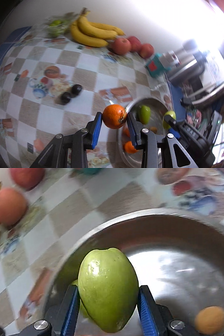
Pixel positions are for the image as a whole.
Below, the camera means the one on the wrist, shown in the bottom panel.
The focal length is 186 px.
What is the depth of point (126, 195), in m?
0.233
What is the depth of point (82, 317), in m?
0.198
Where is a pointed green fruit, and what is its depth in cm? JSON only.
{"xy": [107, 288], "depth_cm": 10.1}
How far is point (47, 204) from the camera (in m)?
0.304
